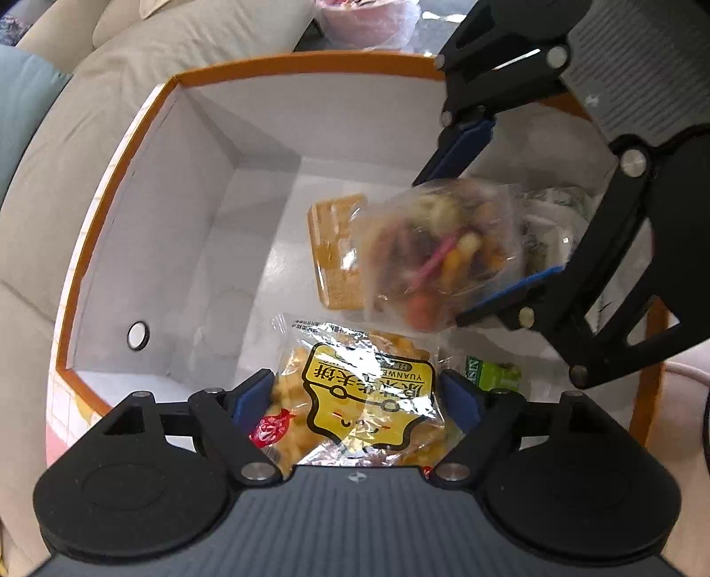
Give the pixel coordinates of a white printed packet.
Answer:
(550, 221)

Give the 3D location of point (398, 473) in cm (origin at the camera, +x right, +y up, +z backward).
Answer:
(0.9, -3.6, -6.1)

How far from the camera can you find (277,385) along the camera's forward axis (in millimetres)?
127

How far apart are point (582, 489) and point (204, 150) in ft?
0.975

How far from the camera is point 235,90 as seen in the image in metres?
0.187

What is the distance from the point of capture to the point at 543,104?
0.417ft

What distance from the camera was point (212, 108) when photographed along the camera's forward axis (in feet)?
0.687

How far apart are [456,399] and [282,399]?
66 millimetres

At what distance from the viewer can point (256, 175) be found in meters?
0.256

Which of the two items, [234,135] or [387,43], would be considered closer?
[234,135]

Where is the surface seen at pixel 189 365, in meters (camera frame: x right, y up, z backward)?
(-0.130, -0.053, -0.232)

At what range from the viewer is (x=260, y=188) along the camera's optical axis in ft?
0.826

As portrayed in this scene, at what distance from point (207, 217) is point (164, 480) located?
242 mm

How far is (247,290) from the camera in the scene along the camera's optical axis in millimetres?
233

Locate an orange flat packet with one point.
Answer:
(333, 248)

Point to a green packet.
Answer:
(493, 375)

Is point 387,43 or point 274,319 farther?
point 387,43

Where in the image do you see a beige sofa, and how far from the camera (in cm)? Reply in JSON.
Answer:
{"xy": [132, 89], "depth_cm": 36.6}

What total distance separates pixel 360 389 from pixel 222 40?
676mm

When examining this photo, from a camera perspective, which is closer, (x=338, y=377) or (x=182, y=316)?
(x=338, y=377)

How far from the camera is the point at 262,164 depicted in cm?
25.8
